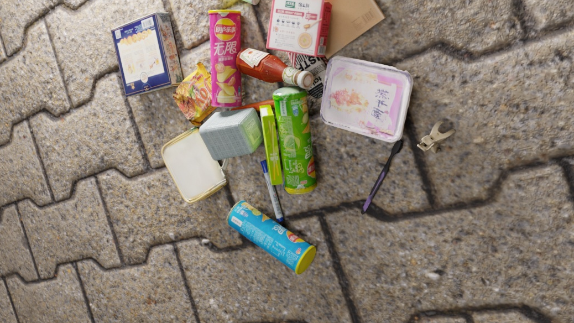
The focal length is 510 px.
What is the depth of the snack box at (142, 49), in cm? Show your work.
Edge pixels: (139, 18), (155, 90)
Real span across the view ≈ 18.8 cm
Apparent span = √((155 - 139)² + (90 - 18)²) = 74 px
Distance from the camera = focal length × real span / apparent span = 510 × 18.8 / 74 = 129.6 cm
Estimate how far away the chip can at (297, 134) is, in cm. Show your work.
Edge pixels: (289, 86), (300, 194)
Real span across the view ≈ 22.5 cm
Apparent span = √((300 - 289)² + (194 - 86)²) = 109 px
Distance from the camera = focal length × real span / apparent span = 510 × 22.5 / 109 = 105.3 cm
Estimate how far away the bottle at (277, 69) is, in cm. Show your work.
Edge pixels: (236, 56), (312, 84)
Real span across the view ≈ 16.7 cm
Apparent span = √((312 - 236)² + (84 - 56)²) = 81 px
Distance from the camera = focal length × real span / apparent span = 510 × 16.7 / 81 = 105.1 cm
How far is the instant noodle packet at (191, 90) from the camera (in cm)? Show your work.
Edge pixels: (210, 73), (179, 107)
Real span across the view ≈ 11.1 cm
Apparent span = √((210 - 179)² + (107 - 73)²) = 46 px
Distance from the camera = focal length × real span / apparent span = 510 × 11.1 / 46 = 123.1 cm
